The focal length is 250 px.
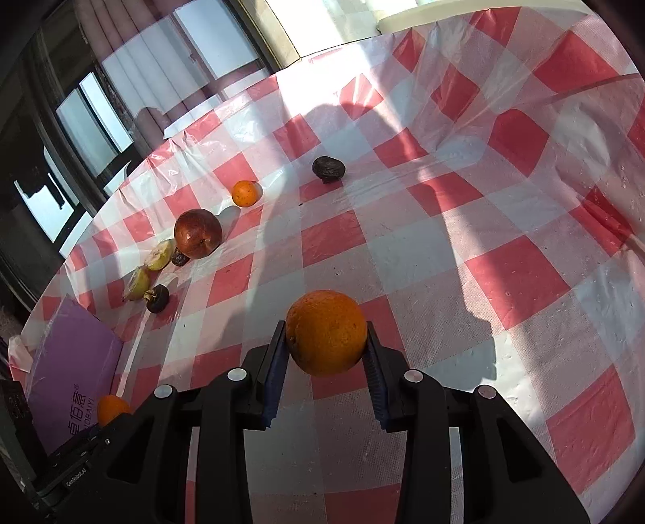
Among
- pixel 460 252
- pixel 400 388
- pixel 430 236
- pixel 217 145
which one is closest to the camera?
pixel 400 388

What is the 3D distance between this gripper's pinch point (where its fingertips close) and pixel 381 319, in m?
0.039

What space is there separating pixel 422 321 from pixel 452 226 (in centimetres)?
8.4

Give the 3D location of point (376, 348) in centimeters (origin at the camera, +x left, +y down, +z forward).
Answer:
(-2.1, 3.2, 9.4)

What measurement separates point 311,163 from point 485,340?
32.0 centimetres

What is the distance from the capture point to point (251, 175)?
0.356 m

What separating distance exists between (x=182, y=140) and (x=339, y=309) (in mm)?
372

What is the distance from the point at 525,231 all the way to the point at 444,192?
8.6cm

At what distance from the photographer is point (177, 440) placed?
52 mm

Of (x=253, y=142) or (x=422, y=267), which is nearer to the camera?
(x=422, y=267)

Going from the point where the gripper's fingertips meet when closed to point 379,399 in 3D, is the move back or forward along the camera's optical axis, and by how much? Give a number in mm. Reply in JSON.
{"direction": "back", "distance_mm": 56}

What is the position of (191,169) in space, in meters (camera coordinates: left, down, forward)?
(0.211, -0.157, 0.334)

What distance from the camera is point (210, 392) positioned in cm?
6.6

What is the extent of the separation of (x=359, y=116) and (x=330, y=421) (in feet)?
1.150

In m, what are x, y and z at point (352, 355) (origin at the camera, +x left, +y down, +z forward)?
(-0.012, 0.036, 0.098)

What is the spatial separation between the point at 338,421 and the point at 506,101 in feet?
0.890

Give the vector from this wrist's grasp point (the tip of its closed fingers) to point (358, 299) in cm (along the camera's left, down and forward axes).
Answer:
(-2.2, -1.6, 3.5)

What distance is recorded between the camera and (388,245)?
0.608 feet

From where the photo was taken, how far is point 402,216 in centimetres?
20.2

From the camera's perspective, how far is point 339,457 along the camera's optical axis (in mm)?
99

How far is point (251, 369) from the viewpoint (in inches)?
3.31

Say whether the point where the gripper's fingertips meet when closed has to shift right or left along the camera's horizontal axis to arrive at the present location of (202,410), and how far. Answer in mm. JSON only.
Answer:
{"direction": "left", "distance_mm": 37}

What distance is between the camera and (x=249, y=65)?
451mm

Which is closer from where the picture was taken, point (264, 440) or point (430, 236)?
point (264, 440)

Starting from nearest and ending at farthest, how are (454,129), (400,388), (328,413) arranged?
(400,388) < (328,413) < (454,129)

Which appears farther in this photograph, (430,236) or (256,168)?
(256,168)

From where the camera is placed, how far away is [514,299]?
0.113 m
